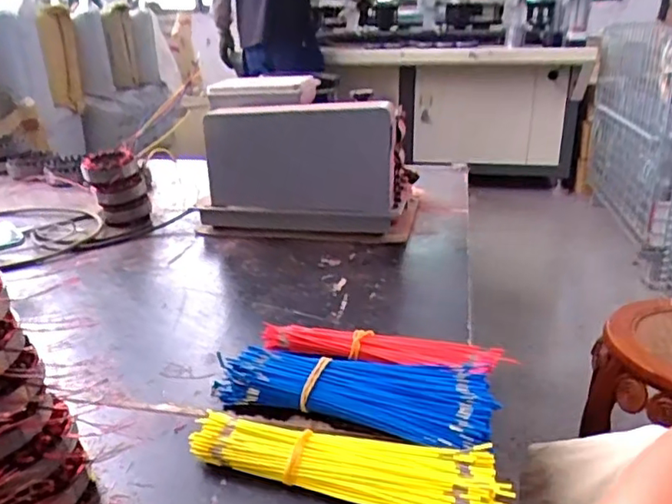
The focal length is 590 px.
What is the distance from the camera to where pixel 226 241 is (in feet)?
3.057

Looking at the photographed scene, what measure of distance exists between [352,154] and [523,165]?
1.980 meters

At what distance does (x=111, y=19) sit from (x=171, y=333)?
89.25 inches

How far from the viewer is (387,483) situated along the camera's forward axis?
17.11 inches

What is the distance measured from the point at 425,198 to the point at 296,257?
327mm

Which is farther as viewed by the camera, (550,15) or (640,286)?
(550,15)

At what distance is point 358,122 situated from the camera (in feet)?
2.948

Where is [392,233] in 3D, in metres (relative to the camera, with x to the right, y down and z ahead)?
(0.086, -0.028, 0.906)

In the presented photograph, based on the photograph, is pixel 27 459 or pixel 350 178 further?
pixel 350 178

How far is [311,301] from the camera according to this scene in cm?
73.9

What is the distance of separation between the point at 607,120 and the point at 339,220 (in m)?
1.891

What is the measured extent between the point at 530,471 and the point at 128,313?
492 mm

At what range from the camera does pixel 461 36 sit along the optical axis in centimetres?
272.5

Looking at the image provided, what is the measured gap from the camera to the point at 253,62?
2.825 m

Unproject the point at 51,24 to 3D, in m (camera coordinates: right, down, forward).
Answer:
(-0.981, -0.781, 2.023)

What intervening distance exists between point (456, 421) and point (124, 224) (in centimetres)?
74.6

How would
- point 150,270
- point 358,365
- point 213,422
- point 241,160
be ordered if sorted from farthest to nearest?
point 241,160, point 150,270, point 358,365, point 213,422

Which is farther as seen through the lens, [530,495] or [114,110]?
[114,110]

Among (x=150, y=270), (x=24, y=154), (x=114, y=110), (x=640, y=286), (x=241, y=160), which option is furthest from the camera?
(x=114, y=110)

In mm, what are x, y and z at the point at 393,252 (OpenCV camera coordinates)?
(85, 1, 872)

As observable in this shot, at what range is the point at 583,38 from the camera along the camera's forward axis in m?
2.373

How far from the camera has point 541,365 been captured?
4.836ft

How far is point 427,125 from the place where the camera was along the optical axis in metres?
2.702
